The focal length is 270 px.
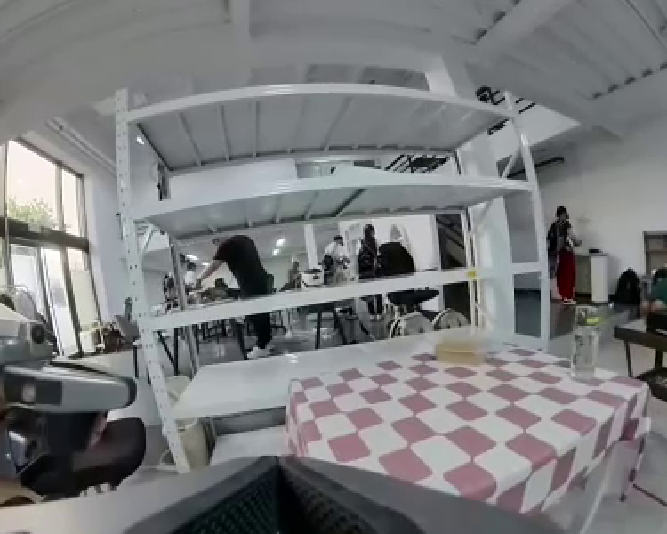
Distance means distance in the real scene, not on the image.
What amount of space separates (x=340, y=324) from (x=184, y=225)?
1.779m

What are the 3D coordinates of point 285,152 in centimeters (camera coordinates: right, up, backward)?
(-27.0, 70.4, -161.6)

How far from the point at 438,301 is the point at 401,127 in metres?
3.100

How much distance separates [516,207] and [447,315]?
4.323 m

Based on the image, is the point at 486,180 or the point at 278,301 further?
the point at 486,180

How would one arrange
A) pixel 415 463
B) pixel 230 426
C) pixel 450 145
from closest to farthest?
1. pixel 415 463
2. pixel 230 426
3. pixel 450 145

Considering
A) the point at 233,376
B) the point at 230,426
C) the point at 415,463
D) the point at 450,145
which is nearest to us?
the point at 415,463

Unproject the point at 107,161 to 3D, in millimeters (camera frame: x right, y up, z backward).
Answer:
(-5402, 2992, -5294)

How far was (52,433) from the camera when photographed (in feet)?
0.409

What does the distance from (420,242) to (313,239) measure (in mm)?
3227

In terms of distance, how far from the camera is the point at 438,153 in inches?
75.57

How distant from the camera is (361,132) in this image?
153.6 cm

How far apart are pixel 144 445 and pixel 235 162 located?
1.632 m

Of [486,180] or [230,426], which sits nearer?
[486,180]

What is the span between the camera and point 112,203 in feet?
19.376

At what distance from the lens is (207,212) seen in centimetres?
110.9

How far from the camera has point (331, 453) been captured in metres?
0.407

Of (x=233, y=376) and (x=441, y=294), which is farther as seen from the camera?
(x=441, y=294)

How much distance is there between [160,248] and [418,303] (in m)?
6.259

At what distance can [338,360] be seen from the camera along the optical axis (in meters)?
1.366

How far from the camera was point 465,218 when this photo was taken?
6.384 ft

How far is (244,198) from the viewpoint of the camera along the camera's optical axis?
95.2 cm

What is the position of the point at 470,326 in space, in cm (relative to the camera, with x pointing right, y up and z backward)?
(100.3, -39.3, -188.1)
